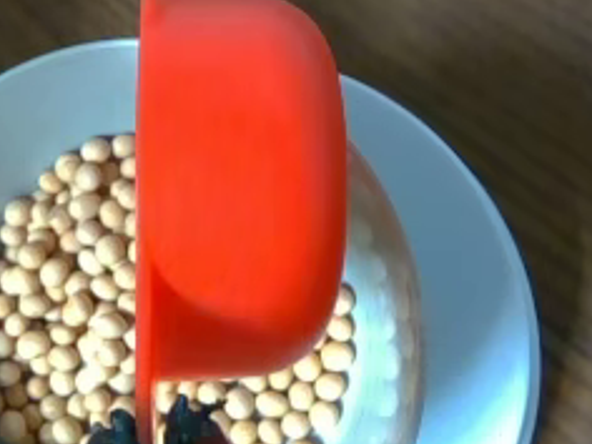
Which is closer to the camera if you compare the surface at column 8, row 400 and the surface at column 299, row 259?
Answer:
The surface at column 299, row 259
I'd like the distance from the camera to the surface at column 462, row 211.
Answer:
~7.8 inches
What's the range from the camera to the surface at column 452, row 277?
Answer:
~7.7 inches
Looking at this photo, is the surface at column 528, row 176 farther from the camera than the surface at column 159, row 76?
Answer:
Yes
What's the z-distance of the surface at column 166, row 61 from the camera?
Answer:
~4.1 inches
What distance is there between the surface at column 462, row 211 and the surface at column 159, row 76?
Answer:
~4.4 inches
